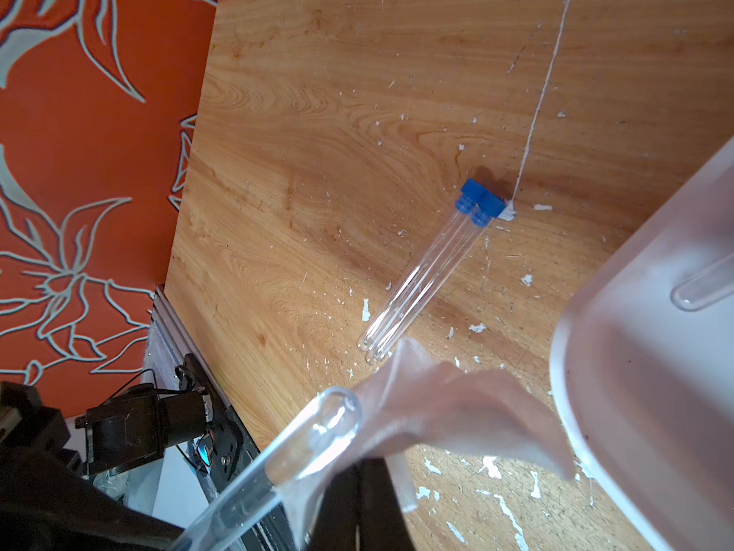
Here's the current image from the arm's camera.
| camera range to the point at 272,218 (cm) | 39.2 |
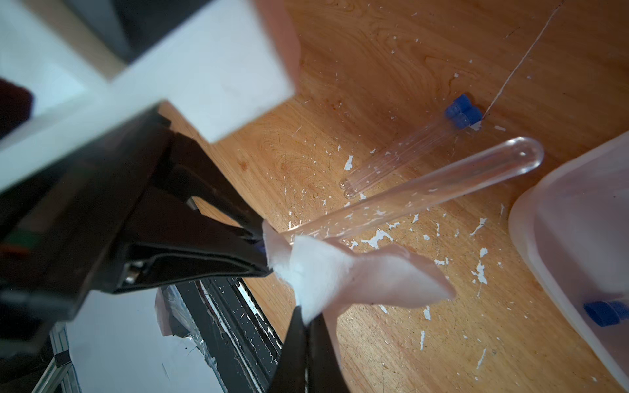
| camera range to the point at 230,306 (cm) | 34.9 |
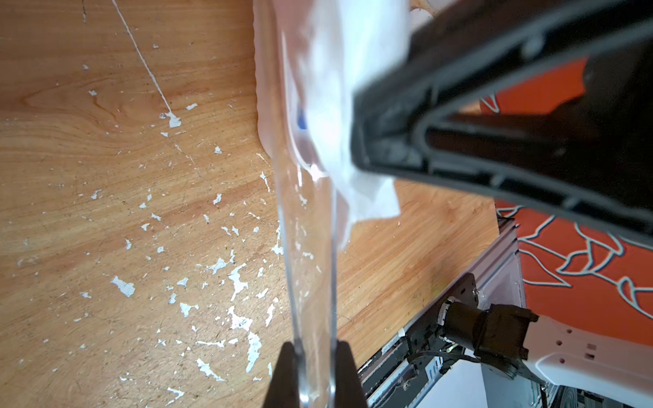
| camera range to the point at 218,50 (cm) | 26.5 |
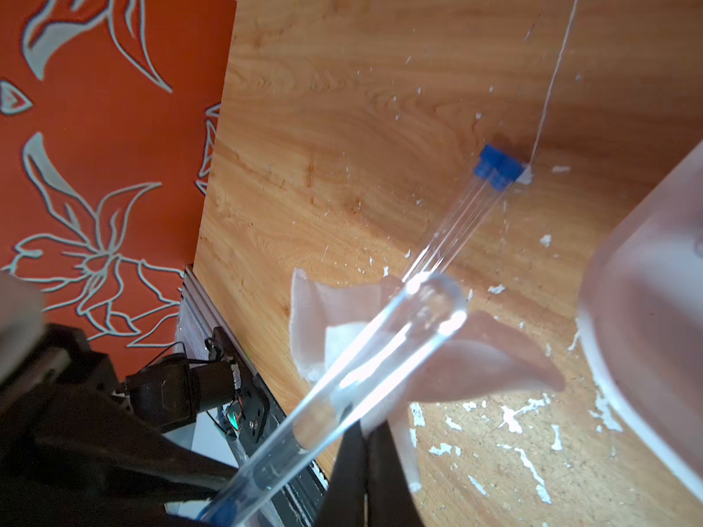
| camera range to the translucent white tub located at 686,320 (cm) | 13.9 |
